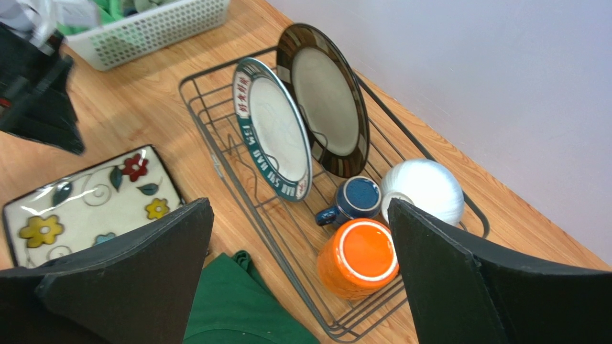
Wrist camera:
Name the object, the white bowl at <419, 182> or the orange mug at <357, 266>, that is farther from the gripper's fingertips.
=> The white bowl
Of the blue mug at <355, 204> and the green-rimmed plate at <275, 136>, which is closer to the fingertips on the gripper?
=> The blue mug
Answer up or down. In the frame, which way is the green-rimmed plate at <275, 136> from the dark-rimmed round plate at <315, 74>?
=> Down
